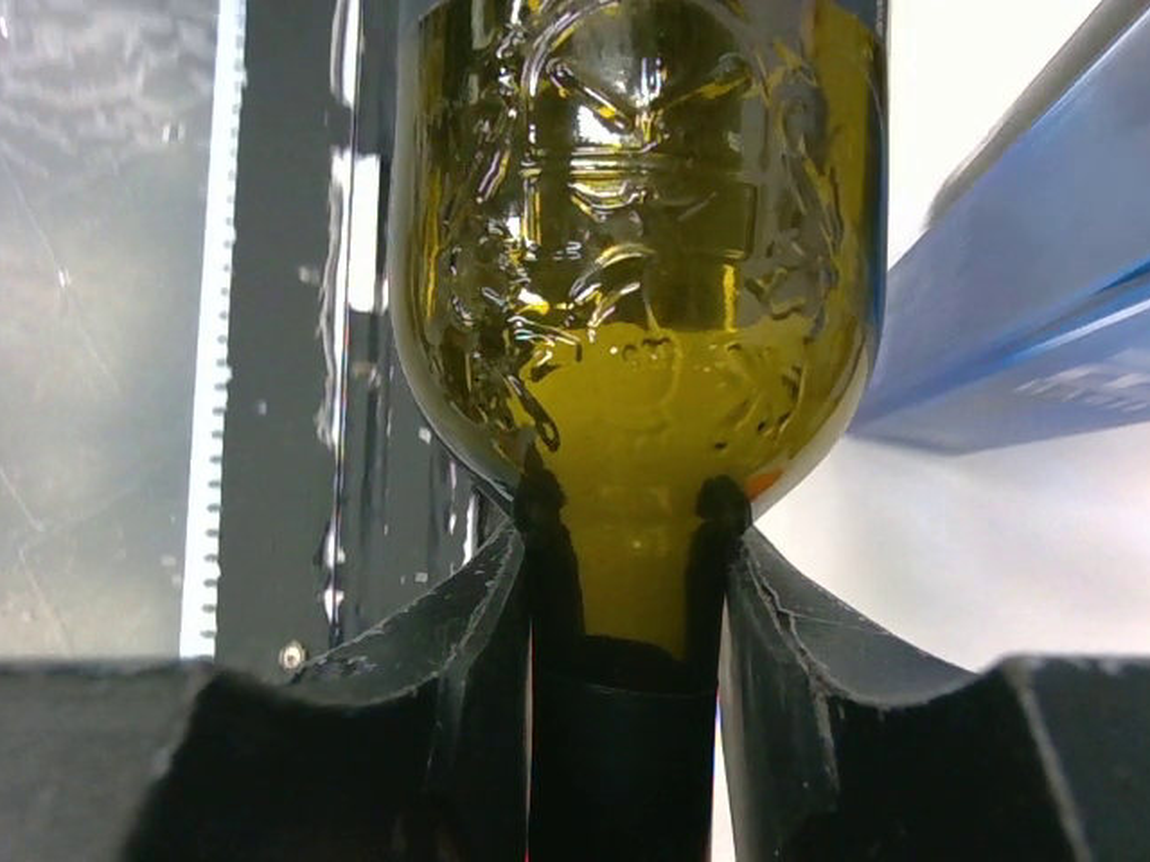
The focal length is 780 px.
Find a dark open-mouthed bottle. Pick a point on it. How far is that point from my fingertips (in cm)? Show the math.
Where the fingertips would meet: at (631, 521), depth ≈ 15.0 cm
Dark open-mouthed bottle: at (640, 250), depth ≈ 8.9 cm
Forward = object depth − fingertip depth = 8.9 − 15.0 = -6.1 cm
Right of the fingertips ≈ 0.2 cm
Down from the fingertips ≈ -3.8 cm
Distance = √(forward² + right² + down²) = √((-6.1)² + 0.2² + (-3.8)²) = 7.2 cm
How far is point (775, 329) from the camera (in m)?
0.093
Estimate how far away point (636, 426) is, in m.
0.094
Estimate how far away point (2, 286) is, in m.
0.351
